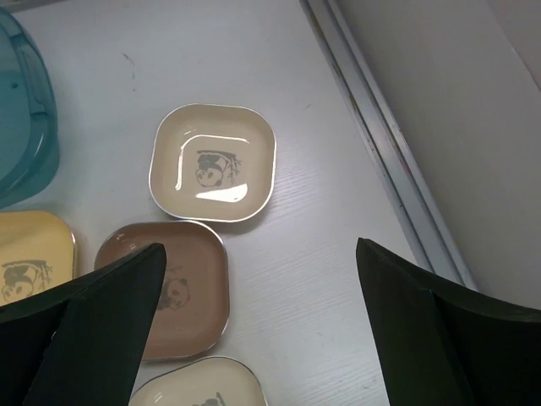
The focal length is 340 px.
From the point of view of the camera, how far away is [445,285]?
9.1 cm

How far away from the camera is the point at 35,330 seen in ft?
0.225

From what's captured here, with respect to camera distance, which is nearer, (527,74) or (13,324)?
(13,324)

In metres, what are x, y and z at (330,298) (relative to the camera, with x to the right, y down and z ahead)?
(0.068, 0.108, 0.390)

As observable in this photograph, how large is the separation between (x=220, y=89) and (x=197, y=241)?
207 millimetres

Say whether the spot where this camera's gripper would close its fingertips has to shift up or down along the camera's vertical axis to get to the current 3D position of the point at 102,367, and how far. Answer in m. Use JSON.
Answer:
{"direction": "down", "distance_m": 0.027}

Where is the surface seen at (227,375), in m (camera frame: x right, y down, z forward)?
(-0.048, 0.184, 0.360)

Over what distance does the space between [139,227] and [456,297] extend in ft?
1.174

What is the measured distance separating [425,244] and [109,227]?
0.388 metres

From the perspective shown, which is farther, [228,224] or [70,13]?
[70,13]

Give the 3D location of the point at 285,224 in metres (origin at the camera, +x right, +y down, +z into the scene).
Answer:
(0.016, 0.023, 0.408)

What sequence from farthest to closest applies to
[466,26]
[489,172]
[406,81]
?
1. [406,81]
2. [489,172]
3. [466,26]

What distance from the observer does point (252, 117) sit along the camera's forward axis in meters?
0.437

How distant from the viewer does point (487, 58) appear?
1.089 feet

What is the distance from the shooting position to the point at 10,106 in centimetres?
42.7

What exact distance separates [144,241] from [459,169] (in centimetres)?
39.3

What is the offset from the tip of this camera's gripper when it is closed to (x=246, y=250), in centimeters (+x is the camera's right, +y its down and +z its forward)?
(-2.5, 3.5, 24.9)

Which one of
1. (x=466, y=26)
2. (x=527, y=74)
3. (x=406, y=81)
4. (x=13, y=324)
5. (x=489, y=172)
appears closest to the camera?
(x=13, y=324)

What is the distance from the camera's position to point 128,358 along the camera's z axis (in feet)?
0.360

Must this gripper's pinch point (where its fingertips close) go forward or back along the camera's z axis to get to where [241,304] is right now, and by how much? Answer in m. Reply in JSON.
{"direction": "forward", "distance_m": 0.234}

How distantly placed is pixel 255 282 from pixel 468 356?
0.336m

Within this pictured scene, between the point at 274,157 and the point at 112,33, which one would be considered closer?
the point at 274,157

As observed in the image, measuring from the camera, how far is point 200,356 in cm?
37.0

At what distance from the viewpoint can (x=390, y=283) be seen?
109mm

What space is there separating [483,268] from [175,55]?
1.629 ft

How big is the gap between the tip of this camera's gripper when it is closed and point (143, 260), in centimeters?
5.0

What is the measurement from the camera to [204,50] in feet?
1.515
